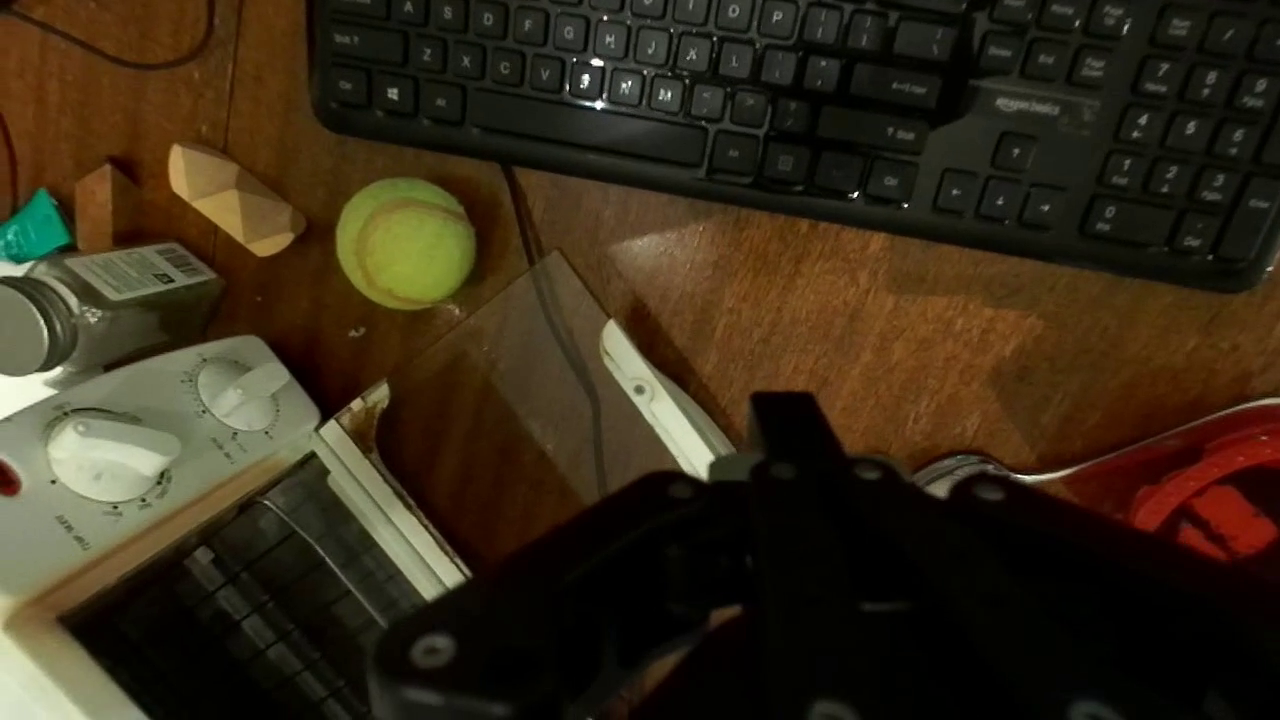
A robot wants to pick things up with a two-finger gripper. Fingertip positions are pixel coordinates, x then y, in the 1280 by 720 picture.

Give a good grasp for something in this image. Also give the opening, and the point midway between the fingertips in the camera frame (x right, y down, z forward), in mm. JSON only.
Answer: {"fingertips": [[385, 155], [446, 320]], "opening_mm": 83, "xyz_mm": [-111, -60, 357]}

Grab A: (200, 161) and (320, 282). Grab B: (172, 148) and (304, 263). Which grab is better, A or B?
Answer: B

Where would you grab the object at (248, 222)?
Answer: [[183, 129], [300, 264]]

